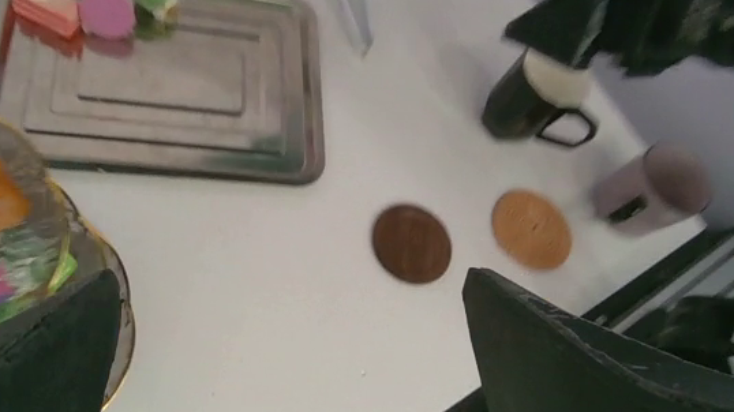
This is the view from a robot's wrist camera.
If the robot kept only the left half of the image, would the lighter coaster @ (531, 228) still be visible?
no
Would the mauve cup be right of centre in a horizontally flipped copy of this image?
no
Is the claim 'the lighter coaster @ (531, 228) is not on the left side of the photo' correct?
yes
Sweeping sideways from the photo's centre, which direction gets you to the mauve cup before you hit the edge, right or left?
right
